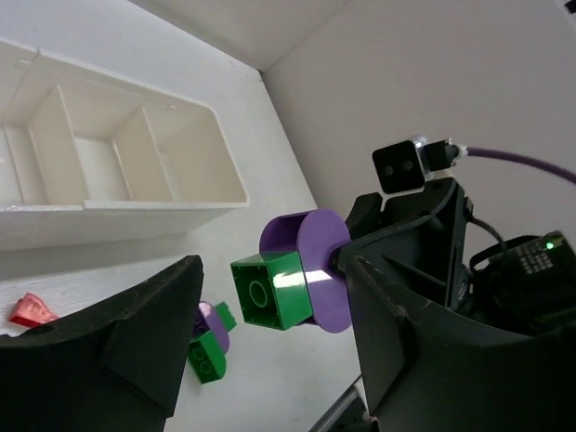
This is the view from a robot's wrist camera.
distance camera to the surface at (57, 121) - 32.0 centimetres
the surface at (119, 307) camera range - 9.0 centimetres
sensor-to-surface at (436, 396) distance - 6.2 centimetres
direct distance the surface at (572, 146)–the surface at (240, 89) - 61.9 centimetres
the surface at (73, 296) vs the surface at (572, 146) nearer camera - the surface at (73, 296)
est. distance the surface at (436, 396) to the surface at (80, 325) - 7.2 centimetres
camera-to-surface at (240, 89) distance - 76.0 centimetres
